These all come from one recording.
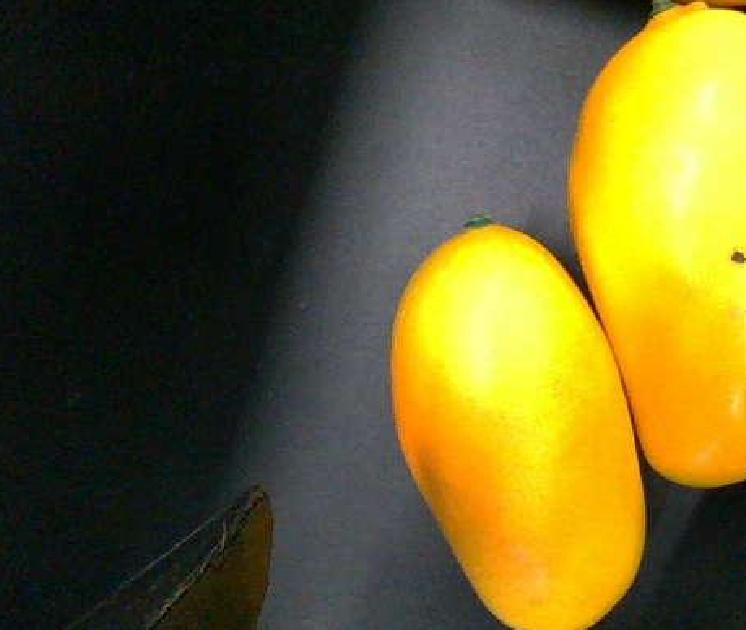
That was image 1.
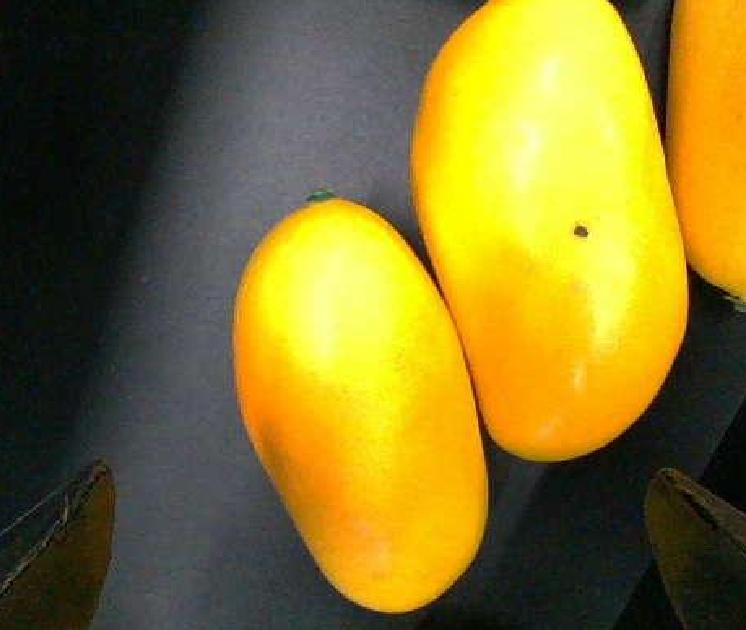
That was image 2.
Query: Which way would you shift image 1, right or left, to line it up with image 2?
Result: left
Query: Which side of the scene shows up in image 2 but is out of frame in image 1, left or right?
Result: right
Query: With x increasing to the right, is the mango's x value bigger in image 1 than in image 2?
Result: yes
